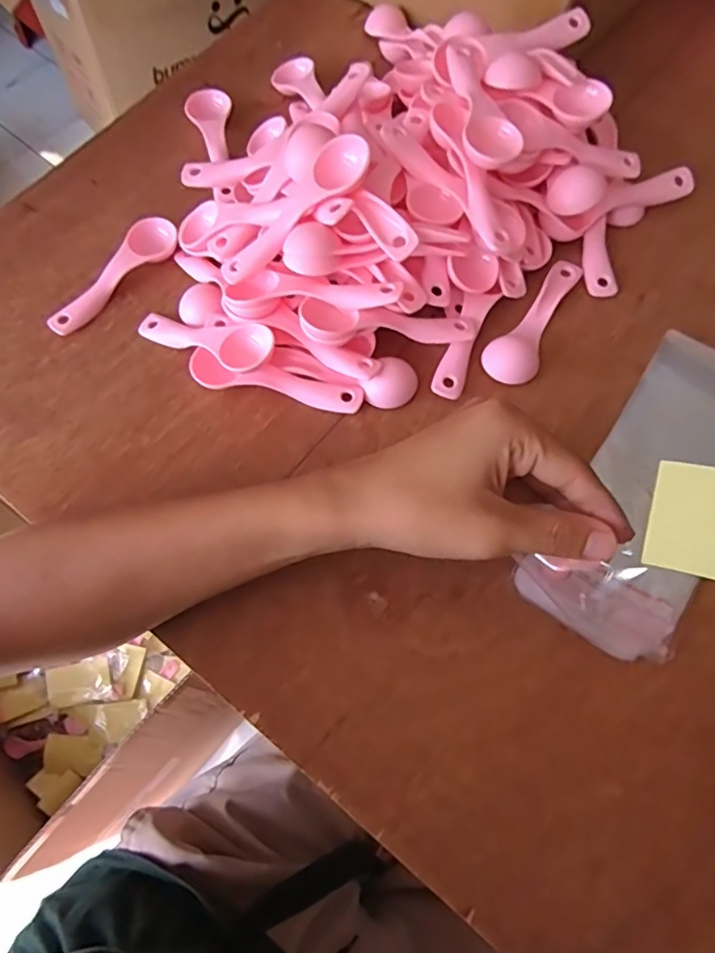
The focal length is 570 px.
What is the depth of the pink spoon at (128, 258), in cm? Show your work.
Opposite edges: (57, 334), (171, 222)
Physical span across the line of sight ≈ 11.5 cm
Span in the image = sqrt((171 - 57)^2 + (334 - 222)^2) = 160 px
Depth = focal length * physical span / span in the image = 570 * 11.5 / 160 = 41.0 cm
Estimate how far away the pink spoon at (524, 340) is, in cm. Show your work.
Opposite edges: (582, 269), (491, 378)
Physical span across the line of sight ≈ 9.6 cm
Span in the image = sqrt((582 - 491)^2 + (378 - 269)^2) = 142 px
Depth = focal length * physical span / span in the image = 570 * 9.6 / 142 = 38.5 cm
